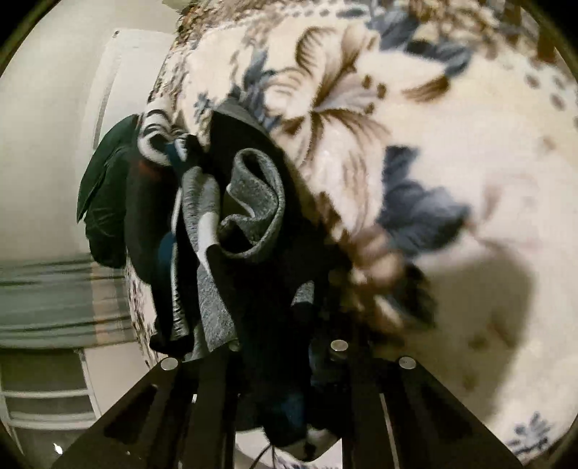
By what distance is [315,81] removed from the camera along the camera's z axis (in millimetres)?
144

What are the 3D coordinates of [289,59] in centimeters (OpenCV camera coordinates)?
(0.2, -17.7, 15.8)

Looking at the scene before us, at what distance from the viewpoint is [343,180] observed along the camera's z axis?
0.461ft

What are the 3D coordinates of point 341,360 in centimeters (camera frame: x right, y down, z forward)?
(2.1, 4.5, 7.6)

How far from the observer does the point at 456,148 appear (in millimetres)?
85

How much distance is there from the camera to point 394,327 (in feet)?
0.39

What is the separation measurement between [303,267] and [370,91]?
4.97 inches

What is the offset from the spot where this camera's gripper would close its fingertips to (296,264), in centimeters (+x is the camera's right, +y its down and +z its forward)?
(0.5, -2.5, 0.4)

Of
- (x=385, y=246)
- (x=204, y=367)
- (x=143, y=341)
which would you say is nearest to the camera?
(x=204, y=367)

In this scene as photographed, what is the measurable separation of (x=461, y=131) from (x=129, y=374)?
1.84 metres

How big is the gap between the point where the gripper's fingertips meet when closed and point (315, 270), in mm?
27

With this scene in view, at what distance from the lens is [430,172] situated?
0.323 feet

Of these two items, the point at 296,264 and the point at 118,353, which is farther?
the point at 118,353

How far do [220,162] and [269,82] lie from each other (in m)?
0.10

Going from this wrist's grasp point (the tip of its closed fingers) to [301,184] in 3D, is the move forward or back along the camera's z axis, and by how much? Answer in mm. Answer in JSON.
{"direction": "forward", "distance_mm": 36}

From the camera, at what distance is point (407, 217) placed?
11.2 centimetres

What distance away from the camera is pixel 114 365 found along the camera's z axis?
1.06 metres

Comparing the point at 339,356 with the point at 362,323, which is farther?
the point at 362,323

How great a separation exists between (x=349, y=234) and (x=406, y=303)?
0.06 metres

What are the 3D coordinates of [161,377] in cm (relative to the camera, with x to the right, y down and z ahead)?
(-4.5, 4.8, 6.1)

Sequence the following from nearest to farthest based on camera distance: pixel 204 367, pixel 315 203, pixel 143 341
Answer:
pixel 204 367 < pixel 315 203 < pixel 143 341

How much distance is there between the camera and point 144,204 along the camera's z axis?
308 millimetres

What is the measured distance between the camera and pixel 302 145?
16.1 centimetres

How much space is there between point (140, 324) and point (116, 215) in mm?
609

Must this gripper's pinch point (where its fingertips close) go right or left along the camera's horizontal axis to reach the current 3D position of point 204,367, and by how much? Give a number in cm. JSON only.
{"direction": "left", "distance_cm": 3.3}

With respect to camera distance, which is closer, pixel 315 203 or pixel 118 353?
pixel 315 203

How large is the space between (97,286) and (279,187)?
1953mm
